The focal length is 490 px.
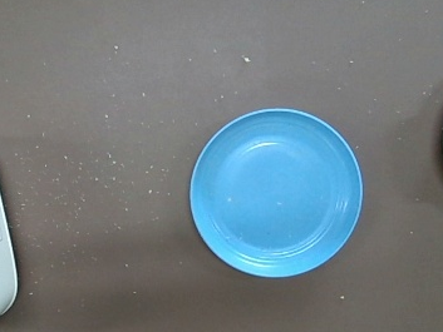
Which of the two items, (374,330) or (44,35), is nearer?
(44,35)

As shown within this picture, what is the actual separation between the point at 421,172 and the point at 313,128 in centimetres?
14.6

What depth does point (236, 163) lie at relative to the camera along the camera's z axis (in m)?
0.585

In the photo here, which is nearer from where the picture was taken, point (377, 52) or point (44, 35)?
point (44, 35)

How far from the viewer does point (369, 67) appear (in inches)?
23.60

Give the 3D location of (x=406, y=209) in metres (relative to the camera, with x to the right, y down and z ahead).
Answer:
(0.220, 0.053, 0.617)

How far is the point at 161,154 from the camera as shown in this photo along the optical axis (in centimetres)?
58.4

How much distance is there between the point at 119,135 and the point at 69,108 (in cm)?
6.9

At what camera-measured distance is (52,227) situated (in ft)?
1.894

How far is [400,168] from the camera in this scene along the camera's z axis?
0.613m

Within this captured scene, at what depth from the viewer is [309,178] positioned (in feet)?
1.946

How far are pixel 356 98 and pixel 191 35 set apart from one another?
209 mm

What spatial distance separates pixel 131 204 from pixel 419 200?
34.8 cm

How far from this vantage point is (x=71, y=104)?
569 millimetres

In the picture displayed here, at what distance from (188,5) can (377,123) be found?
26.3cm

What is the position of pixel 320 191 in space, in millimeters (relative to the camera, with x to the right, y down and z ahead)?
(115, 30, 595)

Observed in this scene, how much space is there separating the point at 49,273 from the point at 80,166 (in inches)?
5.56

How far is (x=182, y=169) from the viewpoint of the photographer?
588mm

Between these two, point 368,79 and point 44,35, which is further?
point 368,79

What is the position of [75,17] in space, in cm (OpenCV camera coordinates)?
(-17.2, -17.6, 56.2)

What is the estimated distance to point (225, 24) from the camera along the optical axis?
579 mm
